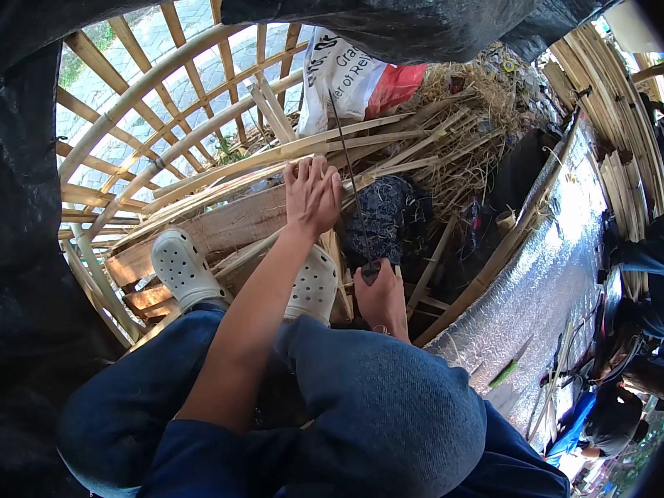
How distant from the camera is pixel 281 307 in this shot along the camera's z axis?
303 mm

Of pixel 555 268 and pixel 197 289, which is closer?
pixel 197 289

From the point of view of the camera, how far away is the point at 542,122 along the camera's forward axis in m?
1.16

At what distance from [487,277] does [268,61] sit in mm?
785

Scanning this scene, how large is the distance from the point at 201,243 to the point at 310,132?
0.43 meters

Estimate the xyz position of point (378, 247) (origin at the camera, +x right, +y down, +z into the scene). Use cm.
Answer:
(11.5, -0.3, 62.5)

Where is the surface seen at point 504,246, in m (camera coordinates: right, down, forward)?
(0.416, -0.005, 0.512)

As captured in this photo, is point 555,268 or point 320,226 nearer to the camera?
point 320,226

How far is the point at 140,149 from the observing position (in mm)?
488

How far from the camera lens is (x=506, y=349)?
48.1cm

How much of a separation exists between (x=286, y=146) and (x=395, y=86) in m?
0.40

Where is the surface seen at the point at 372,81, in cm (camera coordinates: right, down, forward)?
(10.6, -42.6, 54.2)

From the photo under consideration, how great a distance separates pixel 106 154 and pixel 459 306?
2.44 metres

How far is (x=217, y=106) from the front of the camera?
4.944ft

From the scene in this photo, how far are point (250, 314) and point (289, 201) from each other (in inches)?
8.19

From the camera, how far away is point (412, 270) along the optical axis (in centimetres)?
75.3

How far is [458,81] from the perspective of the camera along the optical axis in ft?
2.87

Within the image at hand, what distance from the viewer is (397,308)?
1.274 ft

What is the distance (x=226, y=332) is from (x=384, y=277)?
249mm

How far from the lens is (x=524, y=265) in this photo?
490mm
